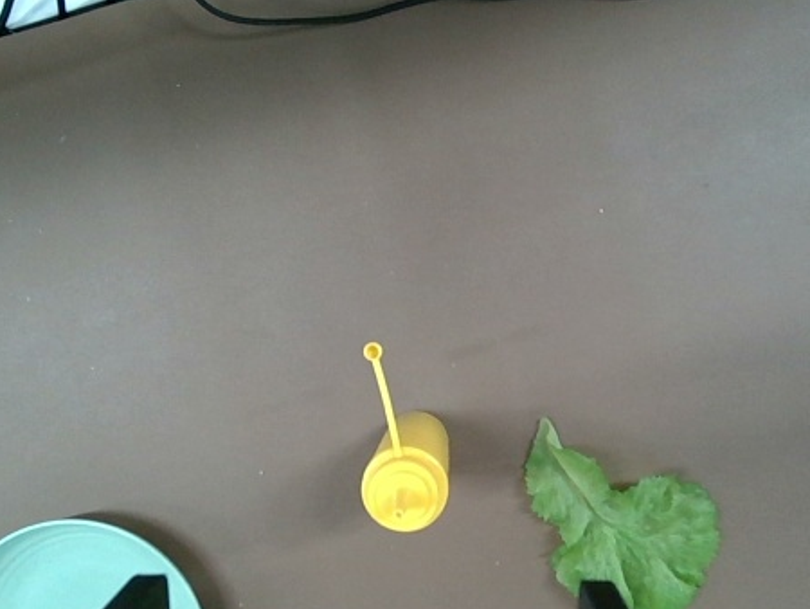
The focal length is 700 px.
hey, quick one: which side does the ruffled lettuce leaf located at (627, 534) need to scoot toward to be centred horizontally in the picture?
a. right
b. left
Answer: b
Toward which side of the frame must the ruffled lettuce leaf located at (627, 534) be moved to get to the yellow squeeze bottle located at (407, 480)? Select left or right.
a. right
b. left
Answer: b
